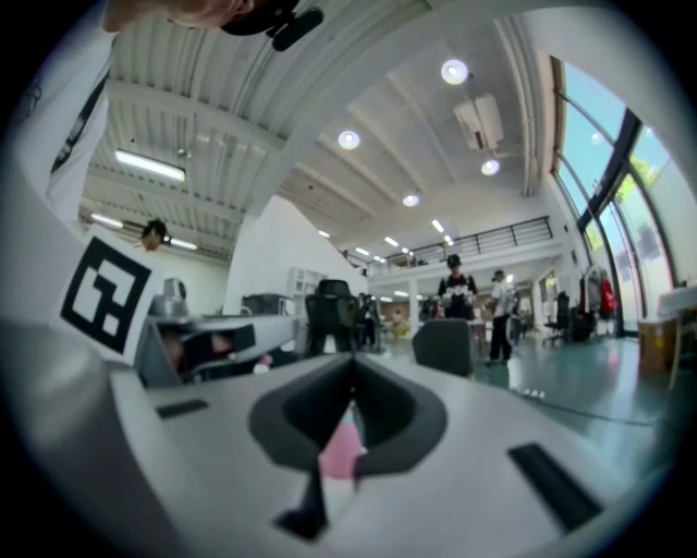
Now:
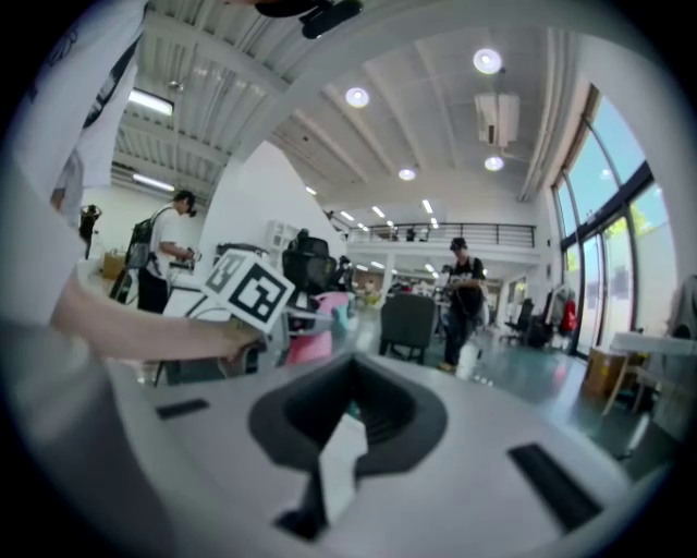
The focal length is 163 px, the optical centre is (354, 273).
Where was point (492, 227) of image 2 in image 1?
[506, 229]
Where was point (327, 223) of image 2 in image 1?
[344, 263]
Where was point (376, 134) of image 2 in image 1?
[373, 170]
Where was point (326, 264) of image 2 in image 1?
[349, 303]
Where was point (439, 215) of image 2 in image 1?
[451, 231]
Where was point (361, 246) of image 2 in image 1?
[381, 278]
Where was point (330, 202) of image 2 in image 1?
[344, 241]
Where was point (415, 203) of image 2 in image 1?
[425, 225]
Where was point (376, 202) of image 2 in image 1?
[387, 233]
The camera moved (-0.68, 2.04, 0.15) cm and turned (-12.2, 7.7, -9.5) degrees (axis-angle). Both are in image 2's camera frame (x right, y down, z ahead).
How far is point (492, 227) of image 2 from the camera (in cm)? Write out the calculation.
In image 1: (506, 229)
Lens distortion: too large to triangulate
Depth ≈ 447.3 cm
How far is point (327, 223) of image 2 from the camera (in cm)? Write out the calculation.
In image 1: (344, 263)
Lens distortion: small
Without the rotation = (344, 263) rotated by (12.2, -7.7, 9.5) degrees = (326, 223)
Shift in x = 326 - 327 = -1 px, too small to triangulate
Depth ≈ 476.0 cm
